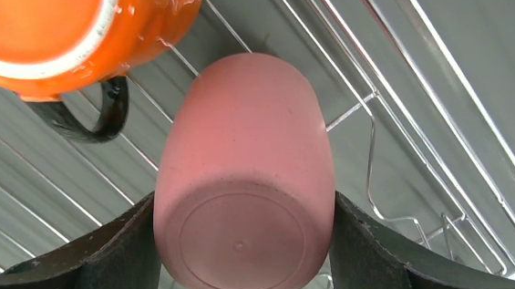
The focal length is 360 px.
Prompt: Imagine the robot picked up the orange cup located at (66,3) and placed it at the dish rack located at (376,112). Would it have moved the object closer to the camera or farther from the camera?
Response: farther

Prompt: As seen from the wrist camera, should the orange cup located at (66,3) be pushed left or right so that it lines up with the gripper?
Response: right

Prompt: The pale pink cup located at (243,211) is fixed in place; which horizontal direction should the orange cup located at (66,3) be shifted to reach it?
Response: right

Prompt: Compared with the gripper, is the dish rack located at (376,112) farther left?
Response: Nope.

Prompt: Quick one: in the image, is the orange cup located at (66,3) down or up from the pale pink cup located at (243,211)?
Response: up

